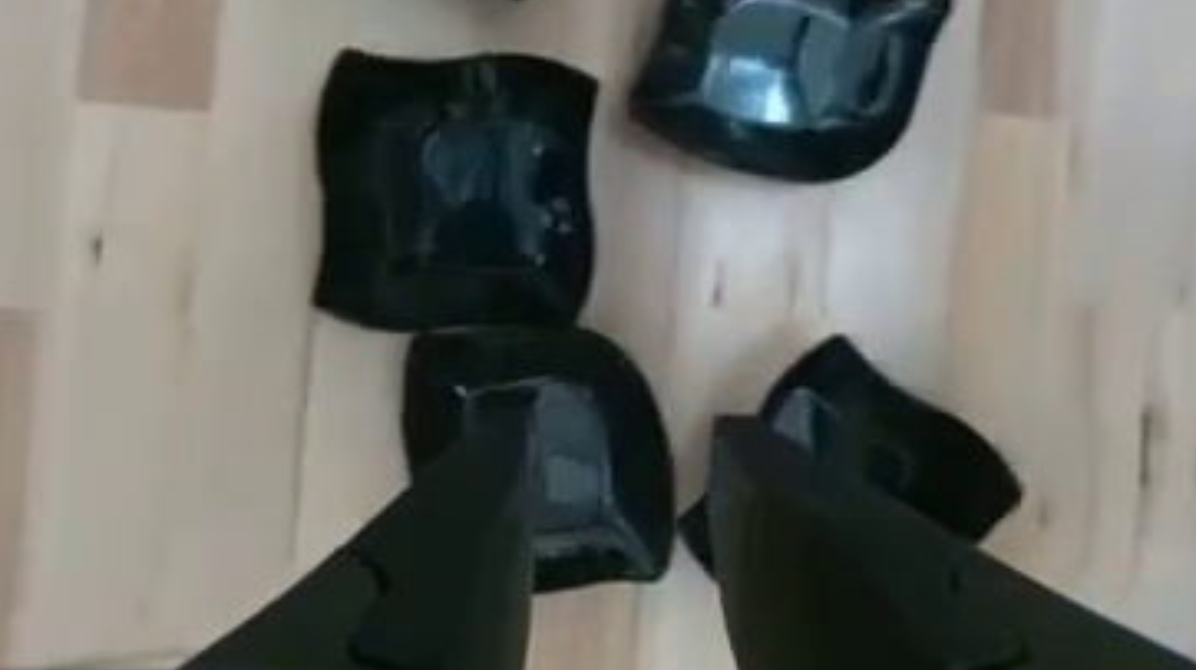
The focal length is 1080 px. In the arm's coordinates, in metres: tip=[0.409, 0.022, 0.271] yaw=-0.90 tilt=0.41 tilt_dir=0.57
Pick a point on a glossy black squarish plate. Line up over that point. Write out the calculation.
Glossy black squarish plate: pixel (778, 87)
Where the gripper would land: (517, 362)
Offset right in the picture ~ 0.085 m
Offset up in the picture ~ 0.091 m
Picture right, in the arm's axes = (cos(yaw), sin(yaw)) = (cos(-0.90), sin(-0.90)) = (0.622, -0.783)
Picture up, in the arm's axes = (-sin(yaw), cos(yaw)) = (0.783, 0.622)
Move = offset right * picture right + offset up * picture up = 0.085 * (0.622, -0.783) + 0.091 * (0.783, 0.622) = (0.124, -0.010) m
New position = tip + move = (0.409, 0.022) + (0.124, -0.010) = (0.533, 0.012) m
Distance to move = sqrt(0.124**2 + (-0.010)**2) = 0.124 m
Lined up before moving (within 0.02 m)? 0.124 >= 0.02, so no
